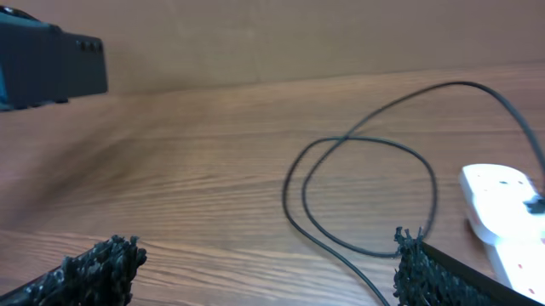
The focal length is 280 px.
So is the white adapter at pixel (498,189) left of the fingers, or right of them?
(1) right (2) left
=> 1
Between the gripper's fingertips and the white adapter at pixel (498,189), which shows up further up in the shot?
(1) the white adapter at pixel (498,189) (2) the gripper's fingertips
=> 1
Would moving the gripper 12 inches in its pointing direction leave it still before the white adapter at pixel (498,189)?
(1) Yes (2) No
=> 2
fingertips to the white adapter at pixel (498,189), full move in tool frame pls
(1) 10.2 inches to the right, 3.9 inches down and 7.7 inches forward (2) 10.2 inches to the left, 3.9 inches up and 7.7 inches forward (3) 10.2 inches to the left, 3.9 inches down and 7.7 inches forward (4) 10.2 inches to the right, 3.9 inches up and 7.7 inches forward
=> 1
